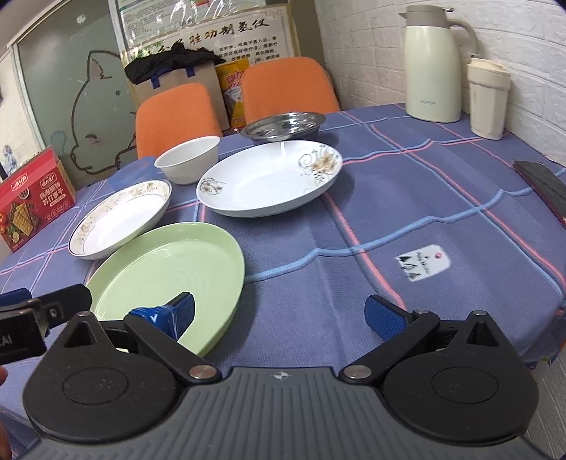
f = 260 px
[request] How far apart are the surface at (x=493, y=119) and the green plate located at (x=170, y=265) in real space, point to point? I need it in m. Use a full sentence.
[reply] distance from the surface at (x=493, y=119) to the green plate located at (x=170, y=265) is roughly 0.557 m
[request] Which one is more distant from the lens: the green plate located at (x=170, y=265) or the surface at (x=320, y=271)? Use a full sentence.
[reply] Between the green plate located at (x=170, y=265) and the surface at (x=320, y=271), the object deeper in the scene is the green plate located at (x=170, y=265).
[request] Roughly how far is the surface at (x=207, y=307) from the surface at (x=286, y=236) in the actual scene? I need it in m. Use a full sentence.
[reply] A string stretched from the surface at (x=207, y=307) to the surface at (x=286, y=236) would measure 0.101 m.
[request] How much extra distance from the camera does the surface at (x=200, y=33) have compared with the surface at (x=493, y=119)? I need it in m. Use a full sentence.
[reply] The distance from the camera to the surface at (x=200, y=33) minus the distance to the surface at (x=493, y=119) comes out to 0.739 m.
